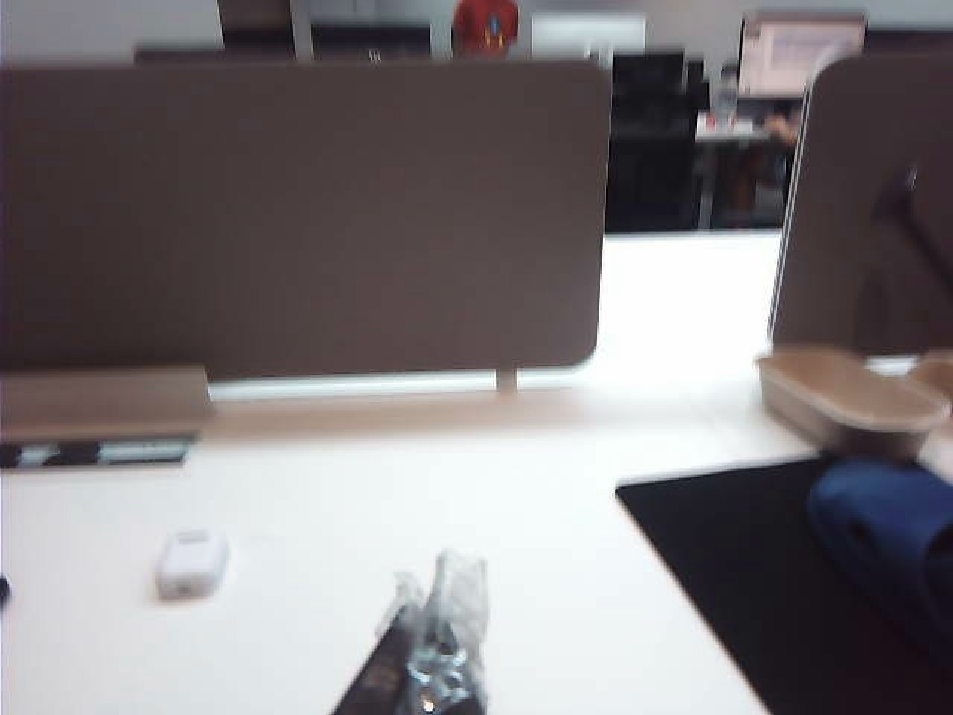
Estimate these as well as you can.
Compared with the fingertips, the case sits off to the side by 0.204 metres left.
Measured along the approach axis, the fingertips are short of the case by 0.270 metres.
